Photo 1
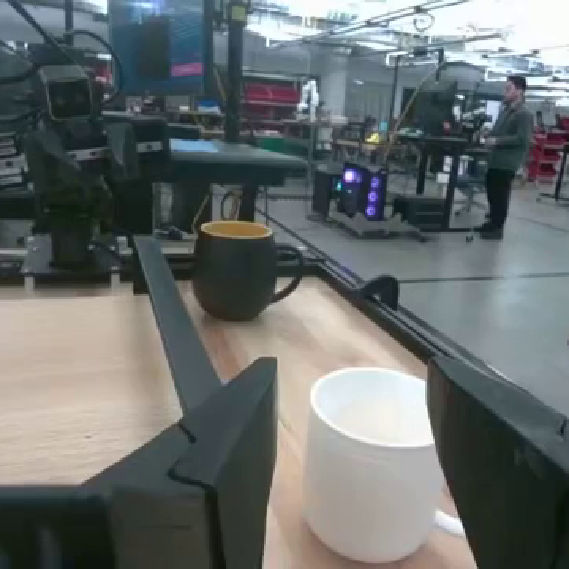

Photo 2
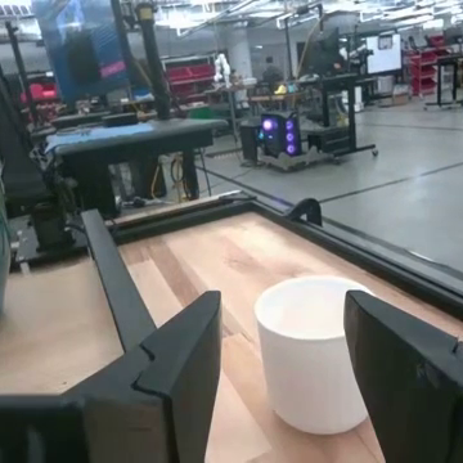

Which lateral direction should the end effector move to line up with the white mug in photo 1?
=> right
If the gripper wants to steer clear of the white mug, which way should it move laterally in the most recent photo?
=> left
